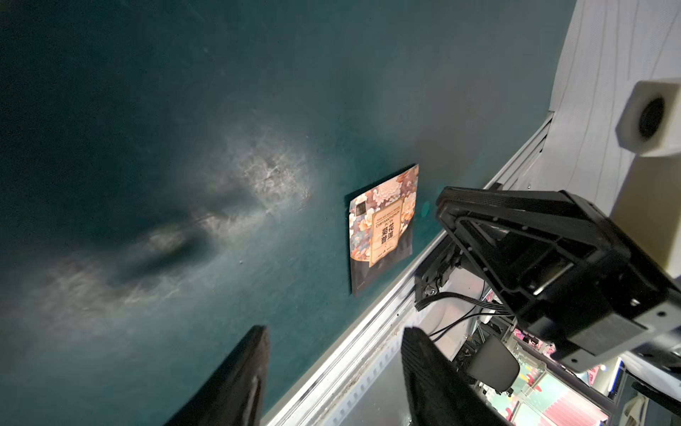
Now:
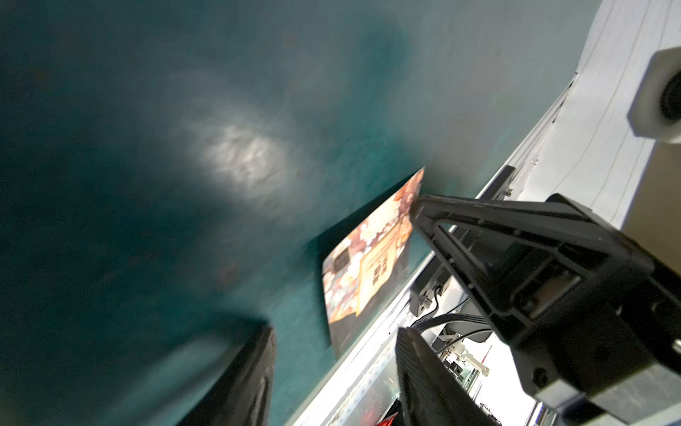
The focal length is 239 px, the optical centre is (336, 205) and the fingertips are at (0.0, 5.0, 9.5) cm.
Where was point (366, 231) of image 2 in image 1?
[377, 195]
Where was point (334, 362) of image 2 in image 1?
[355, 313]
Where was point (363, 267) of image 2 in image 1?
[374, 221]
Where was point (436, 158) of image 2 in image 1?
[426, 160]
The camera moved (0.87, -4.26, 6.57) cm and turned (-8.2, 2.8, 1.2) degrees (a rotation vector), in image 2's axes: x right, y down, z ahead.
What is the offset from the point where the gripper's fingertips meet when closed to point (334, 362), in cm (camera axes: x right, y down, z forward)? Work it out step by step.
In image 1: (355, 313)
Lens distortion: small
Without the rotation = (355, 313) rotated by (8.2, -2.8, -1.2) degrees = (344, 274)
Parallax in y = 274 - 362 = -88 px
Pixels from centre = 274 - 205 = 69 px
Depth = (focal length * move down - pixels from centre * move ahead) / parallax = (239 * (-4.26) - 69 * 6.57) / (-88) = (-1018.14 - 453.33) / (-88) = -1471.47 / (-88) = 16.7 cm
Right of the camera: about -0.1 cm
Down from the camera: about 10.3 cm
From the fingertips = (right, down, depth) - fingertips = (-0.1, 10.3, 16.7) - (0.0, 5.0, 9.5) = (-0.1, 5.3, 7.2) cm
If I closed now, would that point be between the fingertips? no
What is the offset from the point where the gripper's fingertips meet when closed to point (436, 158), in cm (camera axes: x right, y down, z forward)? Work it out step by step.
In image 1: (426, 160)
Lens distortion: small
Without the rotation = (426, 160) rotated by (8.2, -2.8, -1.2) degrees = (415, 123)
Parallax in y = 123 - 158 = -35 px
Pixels from centre = 123 - 205 = -82 px
Depth = (focal length * move down - pixels from centre * move ahead) / parallax = (239 * (-4.26) - (-82) * 6.57) / (-35) = (-1018.14 - (-538.74)) / (-35) = -479.4 / (-35) = 13.7 cm
Right of the camera: about 5.7 cm
Down from the camera: about -2.5 cm
From the fingertips = (right, down, depth) - fingertips = (5.7, -2.5, 13.7) - (0.0, 5.0, 9.5) = (5.7, -7.5, 4.2) cm
If I closed now, would that point be between the fingertips? no
